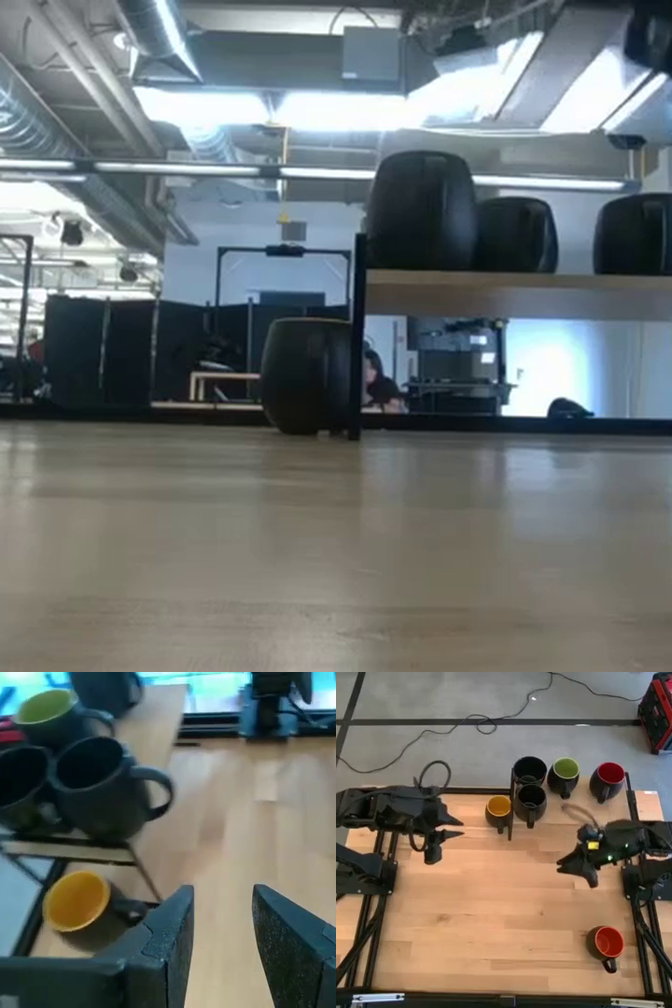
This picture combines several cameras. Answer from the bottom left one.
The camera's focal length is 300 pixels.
In the wrist cam, what up/down offset separates the end effector's pointing axis from the yellow mug at (76, 901)? Round it. -> 7 inches down.
Estimate depth: the yellow mug at (76, 901). Round it. -> 17 inches.
The yellow mug at (76, 901) sideways from the fingers: how far? Round it. -> 7 inches to the left.
